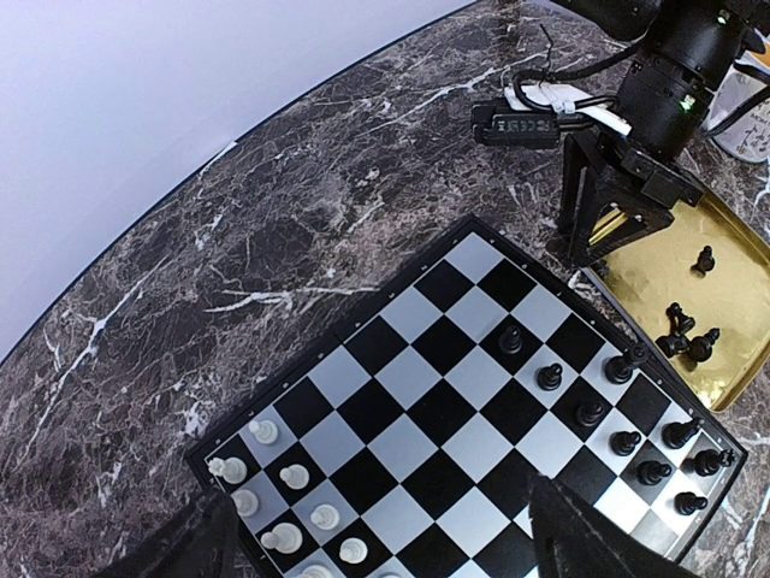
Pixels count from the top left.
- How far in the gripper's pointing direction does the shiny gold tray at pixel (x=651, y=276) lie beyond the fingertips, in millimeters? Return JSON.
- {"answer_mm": 195}
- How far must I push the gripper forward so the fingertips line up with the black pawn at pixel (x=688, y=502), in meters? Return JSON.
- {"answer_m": 0.049}
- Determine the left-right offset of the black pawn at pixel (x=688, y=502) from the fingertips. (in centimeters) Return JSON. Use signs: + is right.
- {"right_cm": 18.9}
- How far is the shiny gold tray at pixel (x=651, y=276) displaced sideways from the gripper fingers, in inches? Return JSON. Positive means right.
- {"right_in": 8.4}
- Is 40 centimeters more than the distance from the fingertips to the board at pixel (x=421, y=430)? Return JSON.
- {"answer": true}
